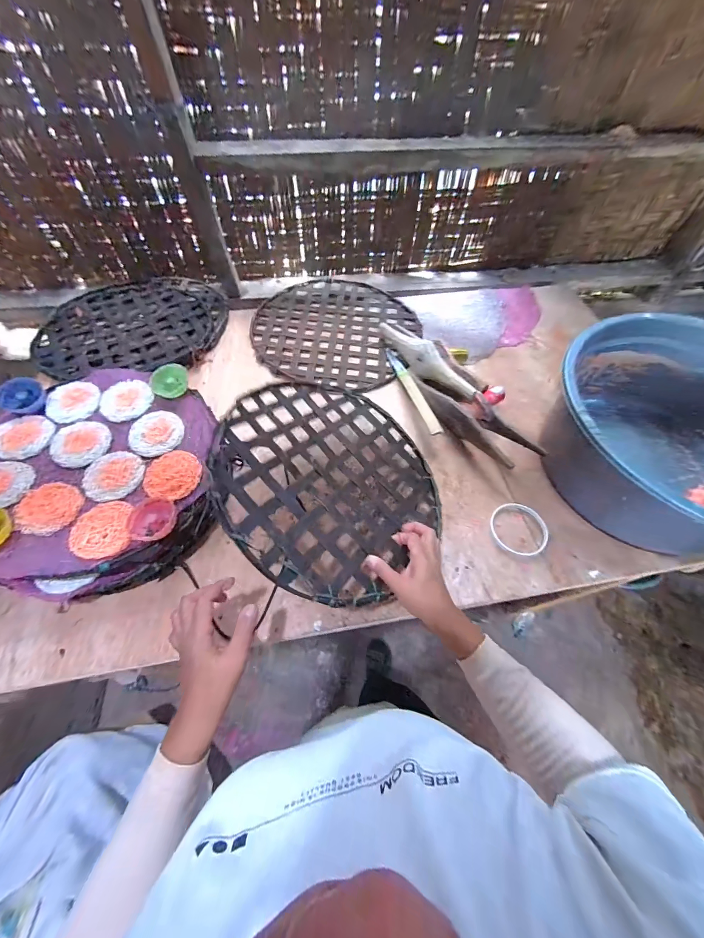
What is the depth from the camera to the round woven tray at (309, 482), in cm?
49.2
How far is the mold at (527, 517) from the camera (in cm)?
55.1
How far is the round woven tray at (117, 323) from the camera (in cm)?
76.9
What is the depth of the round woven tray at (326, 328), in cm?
78.8
